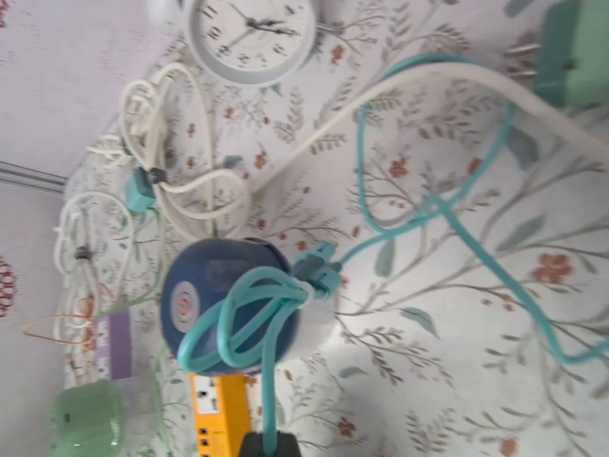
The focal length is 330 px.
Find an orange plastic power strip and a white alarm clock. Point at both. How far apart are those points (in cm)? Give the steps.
Orange plastic power strip: at (220, 394), depth ≈ 30.6 cm
White alarm clock: at (249, 21), depth ≈ 25.4 cm
Offset across the image ≈ 28.9 cm
Depth offset = 30.6 − 25.4 = 5.2 cm
Straight-line distance = √(offset across the image² + depth offset²) = √(28.9² + 5.2²) = 29.4 cm
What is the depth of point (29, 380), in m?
0.705
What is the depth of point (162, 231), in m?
0.452
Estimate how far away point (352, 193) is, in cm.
25.8
